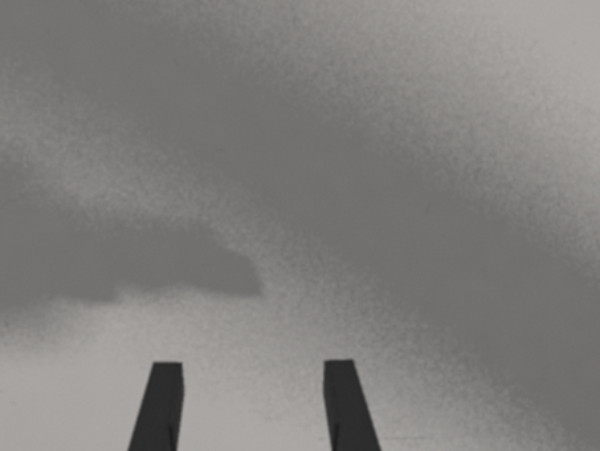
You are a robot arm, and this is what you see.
(1) Is pixel <465, 267> on the left or right of the gripper as seen in the photo?
Solution: Right.
(2) Camera view: pixel <292, 39> left or right of the gripper?
Solution: Right.
(3) After going 50 mm forward, am I still short of pixel <292, 39>? Write 1 for yes and 0 for no.
Solution: 1
(4) Project the fingertip-to-pixel <465, 267> vector onto the approach axis: how long is it?
Solution: ~39 mm.
(5) To have my jaws aim straight at pixel <292, 39>, which way in my camera view: up or down?
Solution: Up.
